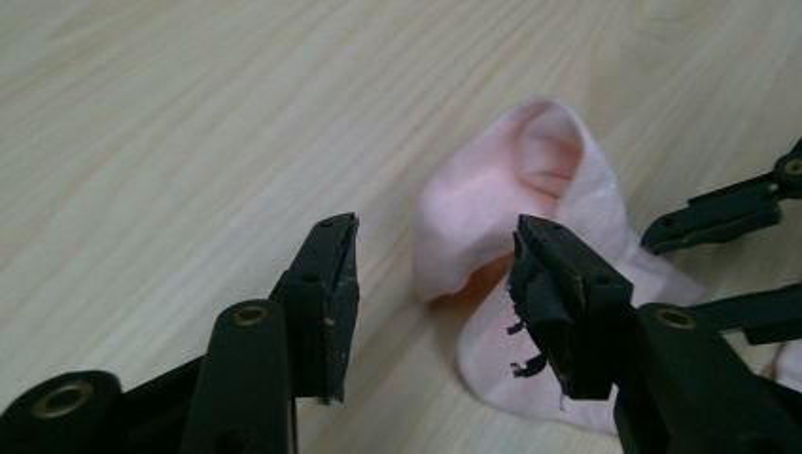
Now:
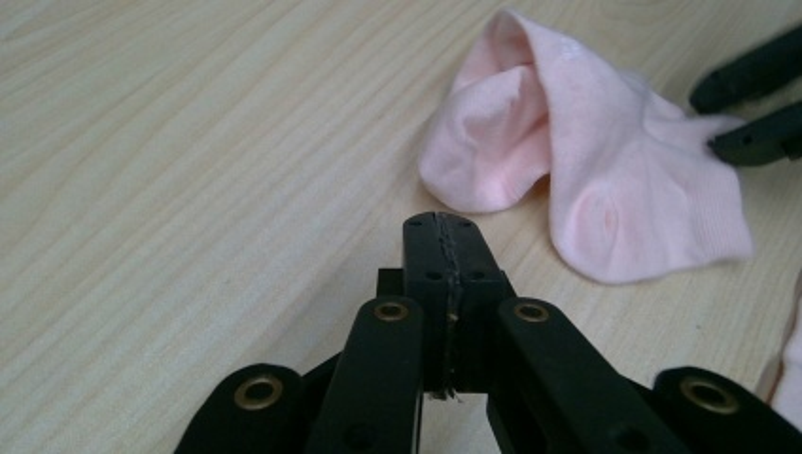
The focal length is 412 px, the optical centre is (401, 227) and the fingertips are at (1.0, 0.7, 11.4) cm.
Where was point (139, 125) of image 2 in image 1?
[189, 128]
